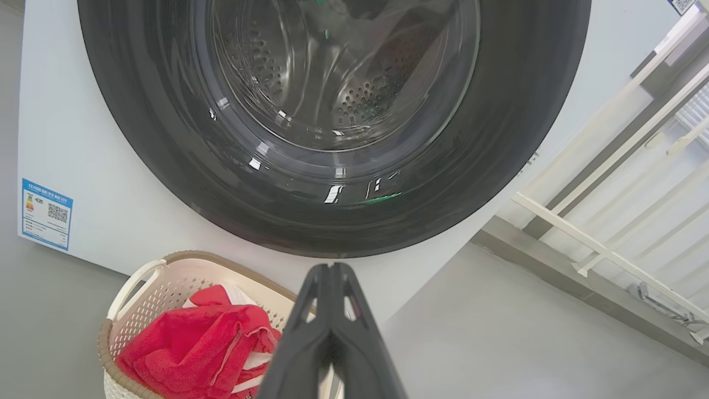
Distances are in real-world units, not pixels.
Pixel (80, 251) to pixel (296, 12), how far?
18.3 in
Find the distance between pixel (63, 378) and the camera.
15.7 in
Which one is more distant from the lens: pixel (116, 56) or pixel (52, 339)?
Pixel (52, 339)
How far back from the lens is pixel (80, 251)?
20.0 in
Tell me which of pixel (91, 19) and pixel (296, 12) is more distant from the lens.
Pixel (296, 12)
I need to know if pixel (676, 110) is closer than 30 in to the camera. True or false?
False
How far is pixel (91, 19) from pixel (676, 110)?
68.8 in
